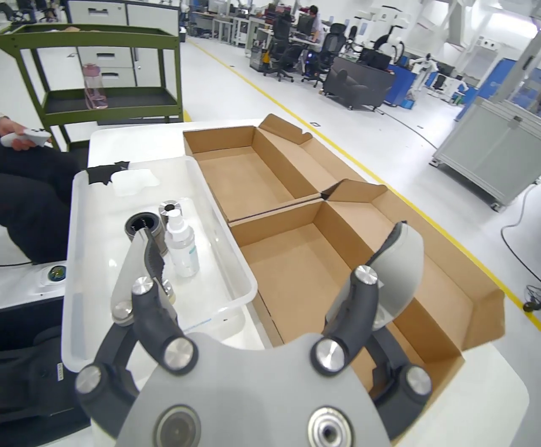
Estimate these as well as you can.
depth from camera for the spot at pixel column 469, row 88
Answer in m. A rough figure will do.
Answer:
Depth: 4.41 metres.
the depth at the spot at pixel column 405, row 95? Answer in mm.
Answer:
It's roughly 3773 millimetres from the lens.
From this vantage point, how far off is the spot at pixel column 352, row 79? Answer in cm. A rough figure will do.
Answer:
About 291 centimetres from the camera.
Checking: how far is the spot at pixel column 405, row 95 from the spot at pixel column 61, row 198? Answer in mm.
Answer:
approx 5183 millimetres
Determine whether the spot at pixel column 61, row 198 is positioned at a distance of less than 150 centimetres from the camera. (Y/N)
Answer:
Y.
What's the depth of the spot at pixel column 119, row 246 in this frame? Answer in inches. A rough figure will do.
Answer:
It's 14 inches away.
